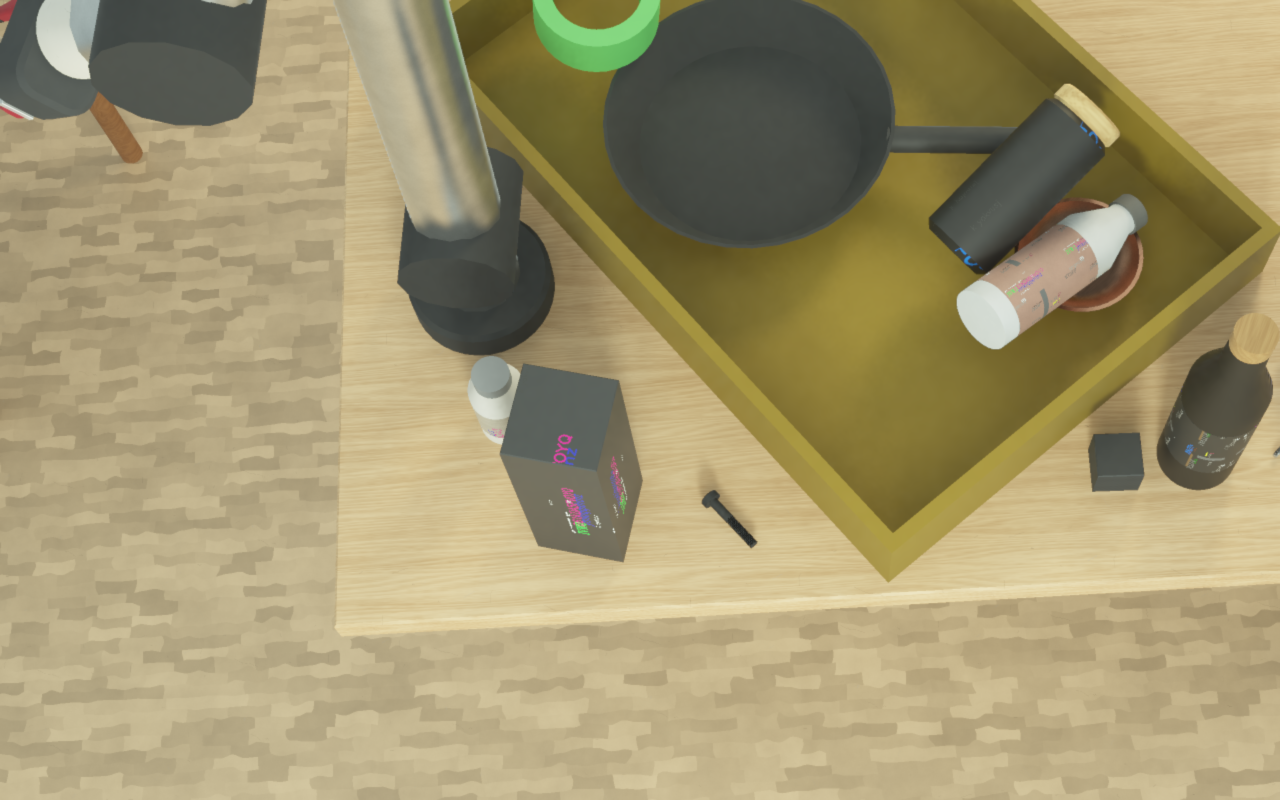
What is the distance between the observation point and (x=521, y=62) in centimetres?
172.2

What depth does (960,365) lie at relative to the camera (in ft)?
5.20

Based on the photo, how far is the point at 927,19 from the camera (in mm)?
1705

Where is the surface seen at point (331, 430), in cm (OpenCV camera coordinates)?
(-37.2, 3.7, 239.6)

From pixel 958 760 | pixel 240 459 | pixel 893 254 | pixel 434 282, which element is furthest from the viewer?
pixel 240 459

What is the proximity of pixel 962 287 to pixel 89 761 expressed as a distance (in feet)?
3.98

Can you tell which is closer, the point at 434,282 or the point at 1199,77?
the point at 434,282

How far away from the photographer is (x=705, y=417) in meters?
1.59

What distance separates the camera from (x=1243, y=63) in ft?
5.47

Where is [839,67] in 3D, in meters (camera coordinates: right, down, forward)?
(0.168, -0.281, 1.678)

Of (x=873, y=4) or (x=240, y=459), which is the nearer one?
(x=873, y=4)

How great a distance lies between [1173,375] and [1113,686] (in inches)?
28.56

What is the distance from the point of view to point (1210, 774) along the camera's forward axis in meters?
2.16

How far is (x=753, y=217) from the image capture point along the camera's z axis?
64.70 inches

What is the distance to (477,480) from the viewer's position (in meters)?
1.58

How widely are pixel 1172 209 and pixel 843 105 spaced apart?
0.28 m

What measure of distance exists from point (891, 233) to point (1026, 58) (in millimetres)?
194
